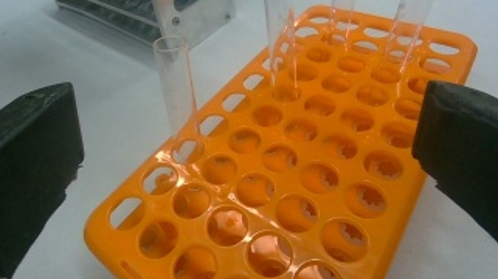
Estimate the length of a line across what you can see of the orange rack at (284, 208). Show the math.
Actual span ≈ 12.9 cm
Edge pixels: (225, 87), (390, 261)
Apparent span = √((390 − 225)² + (261 − 87)²) = 240 px
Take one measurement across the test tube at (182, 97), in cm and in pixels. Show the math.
Actual span ≈ 1.3 cm
Edge pixels: (165, 100), (193, 96)
Apparent span = √((193 − 165)² + (100 − 96)²) = 28 px
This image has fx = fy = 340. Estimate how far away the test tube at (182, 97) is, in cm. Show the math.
Depth = focal length × actual span ÷ apparent span = 340 × 1.3 ÷ 28 = 15.8 cm
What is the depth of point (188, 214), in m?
0.17
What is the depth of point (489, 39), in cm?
29.5
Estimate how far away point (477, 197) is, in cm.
7.0
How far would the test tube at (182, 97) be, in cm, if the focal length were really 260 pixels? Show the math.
Depth = focal length × actual span ÷ apparent span = 260 × 1.3 ÷ 28 = 12.1 cm
